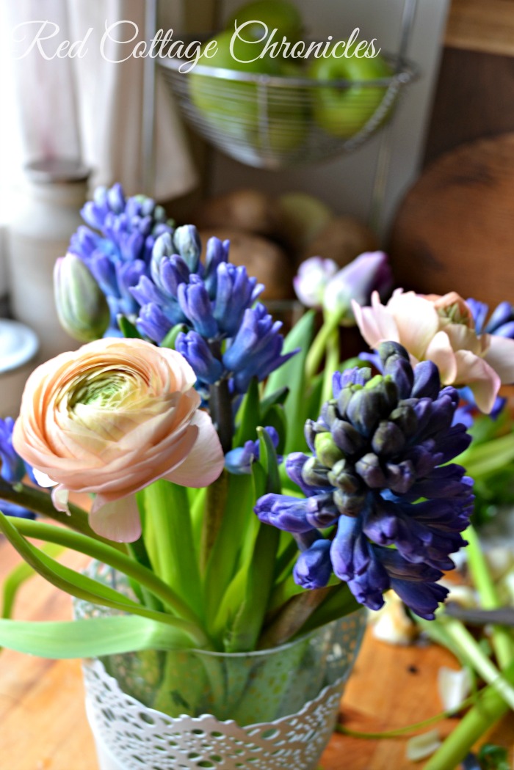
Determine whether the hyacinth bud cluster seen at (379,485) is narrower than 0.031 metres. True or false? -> False.
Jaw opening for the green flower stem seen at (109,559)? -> ~0.007 metres.
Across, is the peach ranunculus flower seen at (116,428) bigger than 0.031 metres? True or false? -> True.
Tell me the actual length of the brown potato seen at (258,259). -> ~0.094 metres.
